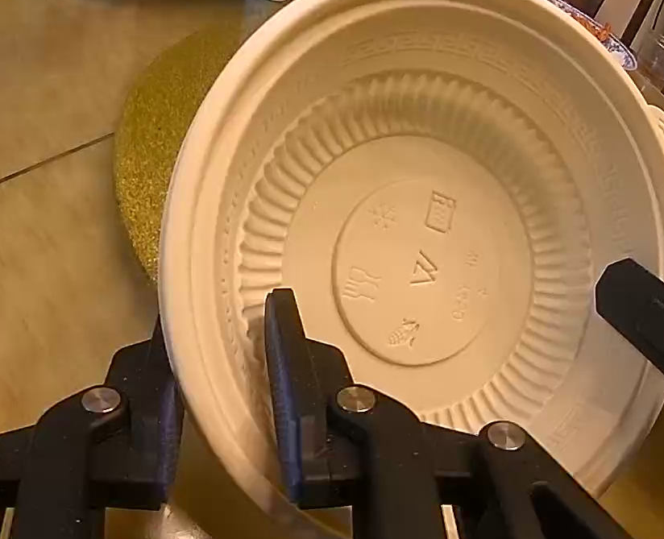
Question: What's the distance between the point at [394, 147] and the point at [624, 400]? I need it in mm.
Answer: 109 mm.

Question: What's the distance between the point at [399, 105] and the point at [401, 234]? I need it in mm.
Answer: 39 mm.

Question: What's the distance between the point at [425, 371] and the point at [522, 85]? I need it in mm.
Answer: 93 mm.

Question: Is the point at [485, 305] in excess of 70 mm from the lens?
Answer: Yes.

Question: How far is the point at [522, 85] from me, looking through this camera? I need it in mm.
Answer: 141 mm.

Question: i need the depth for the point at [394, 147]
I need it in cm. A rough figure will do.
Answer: 15 cm.

